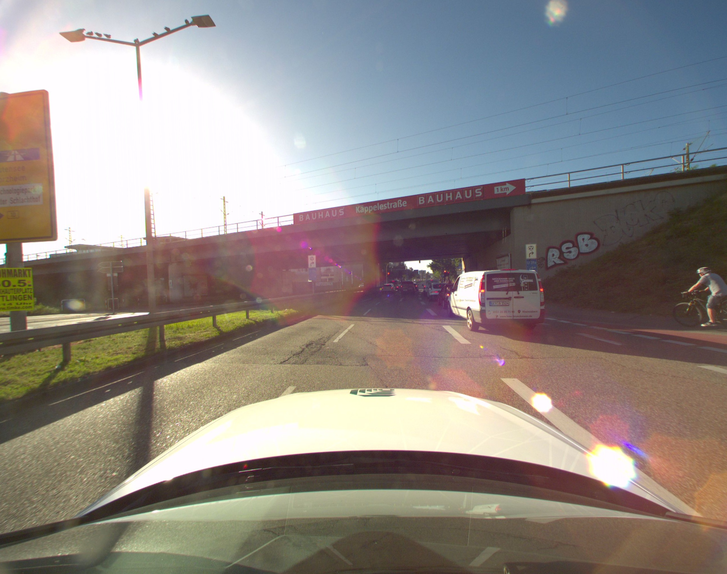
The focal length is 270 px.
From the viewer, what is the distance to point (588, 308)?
11.5 metres

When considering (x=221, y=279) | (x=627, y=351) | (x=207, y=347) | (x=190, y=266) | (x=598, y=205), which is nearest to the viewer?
(x=627, y=351)

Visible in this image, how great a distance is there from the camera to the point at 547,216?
1732 cm

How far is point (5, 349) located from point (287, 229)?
21.2 metres

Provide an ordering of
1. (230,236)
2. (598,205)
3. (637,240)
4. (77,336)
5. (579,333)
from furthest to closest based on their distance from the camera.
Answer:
(230,236), (598,205), (637,240), (579,333), (77,336)

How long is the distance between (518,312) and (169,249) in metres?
36.9

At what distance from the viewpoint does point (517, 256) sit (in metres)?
18.0

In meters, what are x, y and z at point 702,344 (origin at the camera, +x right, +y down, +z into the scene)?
(6.84, 1.20, 5.57)

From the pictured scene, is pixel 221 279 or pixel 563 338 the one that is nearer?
pixel 563 338

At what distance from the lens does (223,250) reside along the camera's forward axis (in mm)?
29697

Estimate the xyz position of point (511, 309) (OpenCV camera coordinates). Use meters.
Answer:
(3.98, 0.66, 7.57)

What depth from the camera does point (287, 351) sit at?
19.4 ft

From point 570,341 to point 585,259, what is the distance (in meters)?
13.7

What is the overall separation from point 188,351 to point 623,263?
18.3 metres

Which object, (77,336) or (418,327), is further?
(418,327)

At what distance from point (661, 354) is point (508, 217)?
1672 centimetres

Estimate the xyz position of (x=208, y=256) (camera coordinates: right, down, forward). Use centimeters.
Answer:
(-1798, -325, 3048)

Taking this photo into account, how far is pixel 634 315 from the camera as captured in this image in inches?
376

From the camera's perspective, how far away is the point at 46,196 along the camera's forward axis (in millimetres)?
5616

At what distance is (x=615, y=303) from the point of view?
11.1 m

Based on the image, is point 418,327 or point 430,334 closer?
point 430,334

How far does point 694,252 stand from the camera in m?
10.6

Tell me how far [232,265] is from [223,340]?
38996 mm
